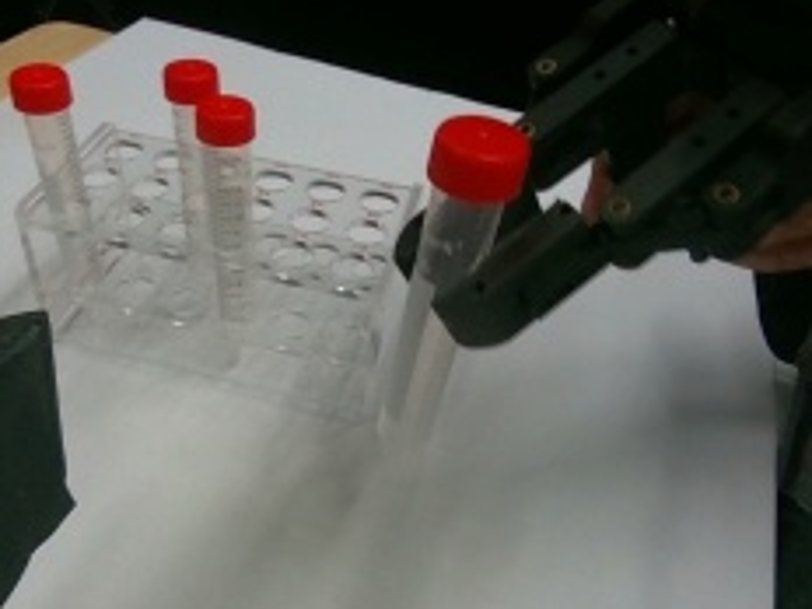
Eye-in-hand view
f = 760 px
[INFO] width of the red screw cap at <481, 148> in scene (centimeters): 2.0
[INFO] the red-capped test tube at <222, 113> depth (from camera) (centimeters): 26.3
